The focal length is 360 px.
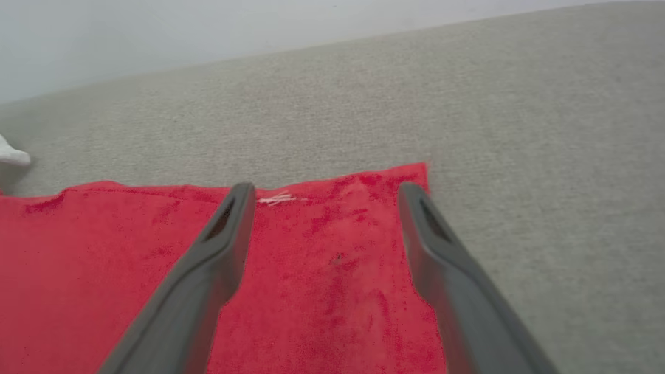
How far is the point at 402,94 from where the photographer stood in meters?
0.254

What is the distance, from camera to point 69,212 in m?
0.216

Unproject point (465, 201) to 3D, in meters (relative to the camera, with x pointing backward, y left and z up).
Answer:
(-0.181, -0.066, -0.007)

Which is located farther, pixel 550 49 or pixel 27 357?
pixel 550 49

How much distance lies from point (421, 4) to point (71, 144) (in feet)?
1.417

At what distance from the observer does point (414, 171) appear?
19.4 cm

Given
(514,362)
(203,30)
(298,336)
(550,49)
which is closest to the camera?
(514,362)

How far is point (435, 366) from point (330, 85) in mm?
211

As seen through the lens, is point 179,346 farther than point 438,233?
No

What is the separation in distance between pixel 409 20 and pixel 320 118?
314mm

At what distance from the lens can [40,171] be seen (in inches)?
10.54

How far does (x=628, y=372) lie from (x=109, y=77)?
671 millimetres

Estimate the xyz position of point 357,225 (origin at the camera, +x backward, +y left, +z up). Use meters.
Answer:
(-0.177, -0.012, -0.019)

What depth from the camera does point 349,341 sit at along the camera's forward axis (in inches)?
5.67

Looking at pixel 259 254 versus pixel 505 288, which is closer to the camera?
pixel 505 288

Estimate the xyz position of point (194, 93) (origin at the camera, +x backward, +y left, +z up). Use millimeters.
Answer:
(-317, 124, 84)

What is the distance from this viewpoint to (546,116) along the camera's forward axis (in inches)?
8.46

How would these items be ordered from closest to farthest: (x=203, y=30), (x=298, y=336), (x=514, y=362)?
1. (x=514, y=362)
2. (x=298, y=336)
3. (x=203, y=30)

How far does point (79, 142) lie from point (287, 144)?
7.40 inches

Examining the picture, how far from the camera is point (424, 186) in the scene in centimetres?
18.6

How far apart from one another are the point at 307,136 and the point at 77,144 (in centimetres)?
19.9

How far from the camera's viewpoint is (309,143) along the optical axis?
0.759 feet

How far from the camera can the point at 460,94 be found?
0.243m
